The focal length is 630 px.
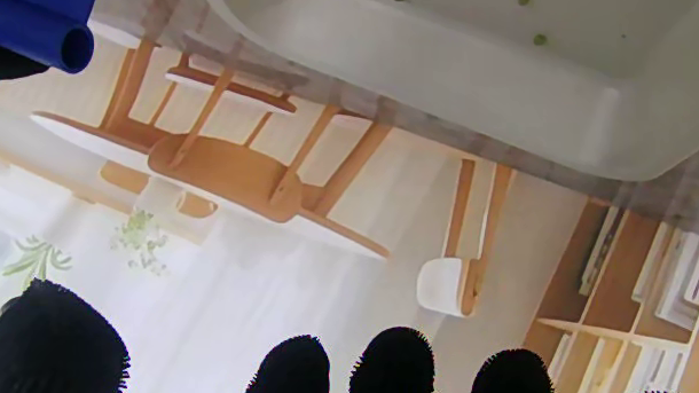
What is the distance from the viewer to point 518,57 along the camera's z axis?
317mm

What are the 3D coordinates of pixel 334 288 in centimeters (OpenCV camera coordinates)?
(-1.3, 7.8, 52.1)

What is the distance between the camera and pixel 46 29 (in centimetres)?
35.1

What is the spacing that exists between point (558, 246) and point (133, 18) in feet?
1.435

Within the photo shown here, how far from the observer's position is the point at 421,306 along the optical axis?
0.502 meters

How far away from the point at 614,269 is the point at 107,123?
0.505 meters

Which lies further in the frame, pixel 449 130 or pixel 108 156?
pixel 108 156

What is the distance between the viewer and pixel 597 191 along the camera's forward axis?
0.505 meters

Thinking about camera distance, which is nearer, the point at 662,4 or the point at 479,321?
the point at 662,4

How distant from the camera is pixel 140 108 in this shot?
661 millimetres

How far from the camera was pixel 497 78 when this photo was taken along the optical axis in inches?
12.69

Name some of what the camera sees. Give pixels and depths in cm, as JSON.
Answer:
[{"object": "tray", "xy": [613, 48], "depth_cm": 28.3}]

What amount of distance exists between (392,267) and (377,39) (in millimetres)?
233

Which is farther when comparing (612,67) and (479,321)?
(479,321)

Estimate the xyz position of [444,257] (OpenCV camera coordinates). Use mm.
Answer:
(78, 51, 520)

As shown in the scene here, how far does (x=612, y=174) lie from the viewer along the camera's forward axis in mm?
311

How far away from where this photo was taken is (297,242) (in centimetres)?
54.7

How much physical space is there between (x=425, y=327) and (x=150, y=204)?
286 millimetres
